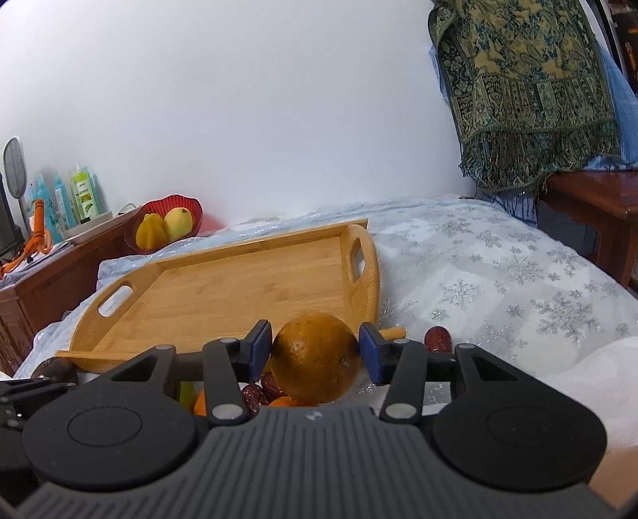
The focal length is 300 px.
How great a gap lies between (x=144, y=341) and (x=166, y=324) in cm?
3.4

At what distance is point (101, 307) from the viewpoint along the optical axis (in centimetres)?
34.2

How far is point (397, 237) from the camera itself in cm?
40.7

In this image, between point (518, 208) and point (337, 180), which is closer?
point (518, 208)

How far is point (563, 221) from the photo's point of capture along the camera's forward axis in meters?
0.49

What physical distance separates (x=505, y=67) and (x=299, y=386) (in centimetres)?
78.2

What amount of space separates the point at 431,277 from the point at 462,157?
0.47 meters

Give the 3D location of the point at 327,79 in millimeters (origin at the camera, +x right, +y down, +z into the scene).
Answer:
(27, -450, 665)

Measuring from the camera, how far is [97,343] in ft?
0.92

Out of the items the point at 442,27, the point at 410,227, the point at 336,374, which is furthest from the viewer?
the point at 442,27

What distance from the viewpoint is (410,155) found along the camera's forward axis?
28.33 inches

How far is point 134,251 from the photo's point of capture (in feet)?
2.10

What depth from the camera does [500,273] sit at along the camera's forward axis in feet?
0.88

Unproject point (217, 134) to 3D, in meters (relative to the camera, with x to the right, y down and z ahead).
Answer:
(-0.271, -0.331, 0.738)

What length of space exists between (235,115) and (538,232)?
74.3cm

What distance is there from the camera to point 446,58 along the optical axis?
1.888 ft

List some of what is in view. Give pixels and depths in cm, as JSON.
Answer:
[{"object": "brownish orange", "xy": [315, 357], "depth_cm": 11.5}, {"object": "bamboo tray", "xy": [223, 296], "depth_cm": 33.5}]

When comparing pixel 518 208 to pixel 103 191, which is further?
pixel 103 191
